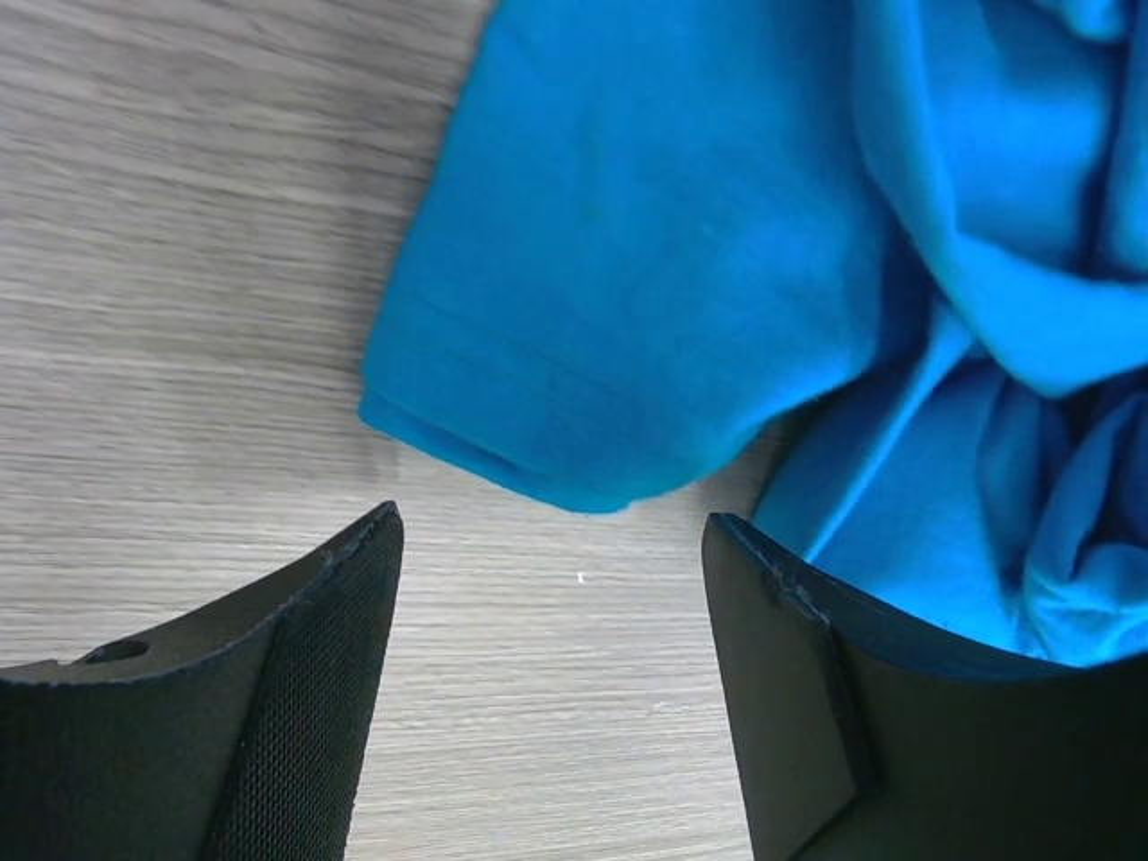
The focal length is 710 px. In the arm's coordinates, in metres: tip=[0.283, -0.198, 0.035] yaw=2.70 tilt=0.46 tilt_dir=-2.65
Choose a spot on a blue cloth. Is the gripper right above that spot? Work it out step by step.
Blue cloth: at (707, 216)
Spot straight below the gripper: (557, 514)
Offset right in the picture ≈ 0.029 m
Offset up in the picture ≈ 0.061 m
Picture right, in the arm's axes = (cos(yaw), sin(yaw)) = (cos(2.70), sin(2.70)) = (-0.904, 0.427)
Picture up, in the arm's axes = (-sin(yaw), cos(yaw)) = (-0.427, -0.904)
Move = offset right × picture right + offset up × picture up = 0.029 × (-0.904, 0.427) + 0.061 × (-0.427, -0.904) = (-0.052, -0.043) m
Goal = tip + move = (0.283, -0.198) + (-0.052, -0.043) = (0.231, -0.241) m
Distance to move = √((-0.052)² + (-0.043)²) = 0.067 m
Lined up (within 0.02 m)? 0.067 ≥ 0.02, so no
